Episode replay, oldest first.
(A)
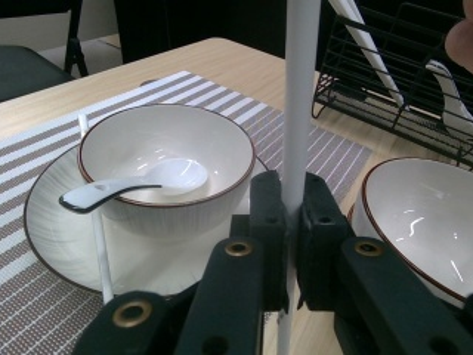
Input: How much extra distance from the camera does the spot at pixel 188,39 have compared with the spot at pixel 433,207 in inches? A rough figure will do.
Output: 48
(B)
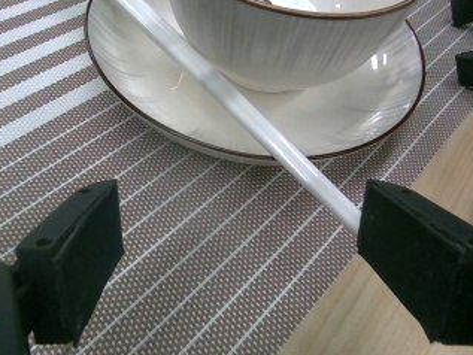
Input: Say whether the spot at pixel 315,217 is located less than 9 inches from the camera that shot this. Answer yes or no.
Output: Yes
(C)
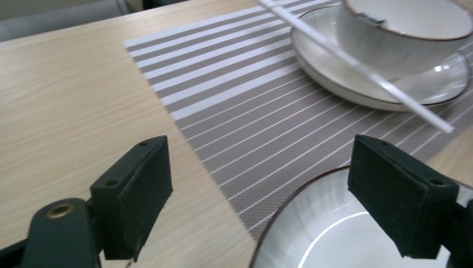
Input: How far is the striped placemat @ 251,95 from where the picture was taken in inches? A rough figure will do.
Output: 10
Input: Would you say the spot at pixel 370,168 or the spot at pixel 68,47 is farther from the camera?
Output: spot at pixel 68,47
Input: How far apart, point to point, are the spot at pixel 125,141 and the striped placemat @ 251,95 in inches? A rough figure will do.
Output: 5
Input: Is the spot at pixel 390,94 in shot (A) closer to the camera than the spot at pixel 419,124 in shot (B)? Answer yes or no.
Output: No
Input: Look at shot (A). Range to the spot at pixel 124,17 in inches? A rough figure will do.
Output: 52
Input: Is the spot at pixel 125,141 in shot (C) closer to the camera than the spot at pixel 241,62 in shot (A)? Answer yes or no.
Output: Yes
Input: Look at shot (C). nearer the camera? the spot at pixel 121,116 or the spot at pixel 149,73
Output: spot at pixel 121,116
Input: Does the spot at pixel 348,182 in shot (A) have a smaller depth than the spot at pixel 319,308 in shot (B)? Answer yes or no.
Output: No
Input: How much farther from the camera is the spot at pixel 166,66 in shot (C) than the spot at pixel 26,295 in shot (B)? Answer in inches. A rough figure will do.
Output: 8
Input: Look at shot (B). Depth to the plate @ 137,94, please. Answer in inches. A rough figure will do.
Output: 6
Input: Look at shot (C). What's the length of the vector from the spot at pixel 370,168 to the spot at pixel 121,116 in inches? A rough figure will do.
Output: 8
